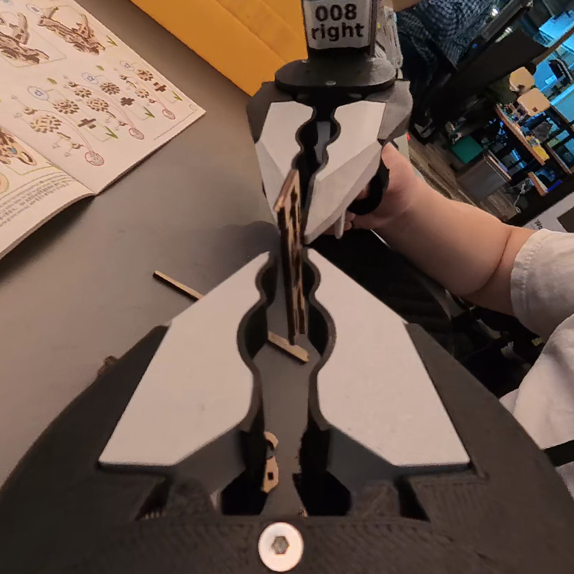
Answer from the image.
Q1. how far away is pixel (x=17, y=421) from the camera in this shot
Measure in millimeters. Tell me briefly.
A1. From the lens, pixel (x=17, y=421) is about 133 mm away.

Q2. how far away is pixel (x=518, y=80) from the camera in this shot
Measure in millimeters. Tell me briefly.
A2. From the lens, pixel (x=518, y=80) is about 4344 mm away.

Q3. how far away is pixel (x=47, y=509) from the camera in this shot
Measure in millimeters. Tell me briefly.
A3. From the lens, pixel (x=47, y=509) is about 59 mm away.

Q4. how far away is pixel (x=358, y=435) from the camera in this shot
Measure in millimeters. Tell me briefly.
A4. From the lens, pixel (x=358, y=435) is about 68 mm away.

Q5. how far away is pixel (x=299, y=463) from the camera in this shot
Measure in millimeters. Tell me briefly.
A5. From the lens, pixel (x=299, y=463) is about 194 mm away.

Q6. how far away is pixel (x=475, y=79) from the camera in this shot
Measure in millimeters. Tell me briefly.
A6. From the lens, pixel (x=475, y=79) is about 1785 mm away.

